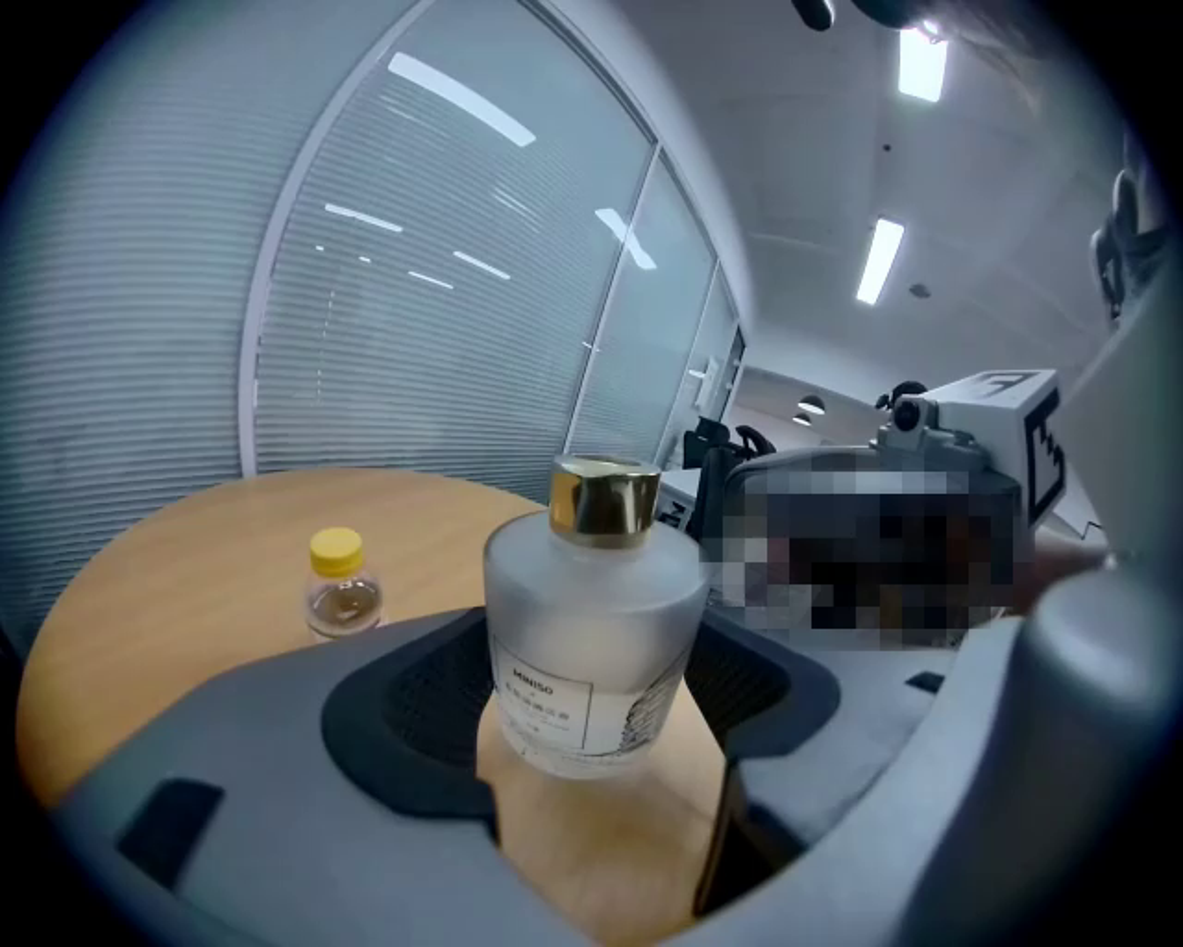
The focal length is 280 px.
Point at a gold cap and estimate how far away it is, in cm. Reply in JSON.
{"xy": [605, 498], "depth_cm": 6.0}
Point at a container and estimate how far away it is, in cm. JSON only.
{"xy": [594, 637], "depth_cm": 5.5}
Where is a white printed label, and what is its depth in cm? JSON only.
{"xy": [553, 707], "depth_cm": 6.1}
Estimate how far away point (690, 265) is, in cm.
146.5
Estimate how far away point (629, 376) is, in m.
1.424
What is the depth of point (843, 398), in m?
2.881
